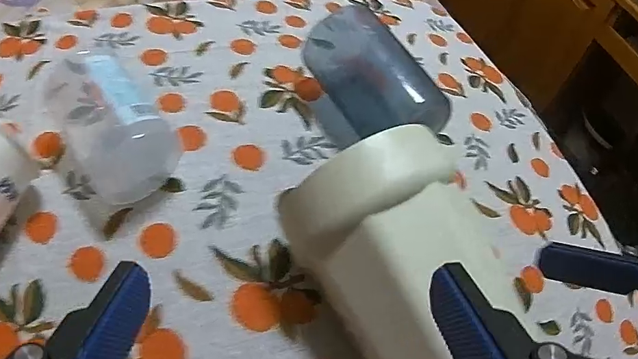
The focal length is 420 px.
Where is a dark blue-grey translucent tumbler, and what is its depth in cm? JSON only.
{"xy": [373, 81], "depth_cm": 25.7}
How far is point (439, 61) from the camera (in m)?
0.38
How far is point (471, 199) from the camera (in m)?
0.28
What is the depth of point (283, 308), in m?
0.21
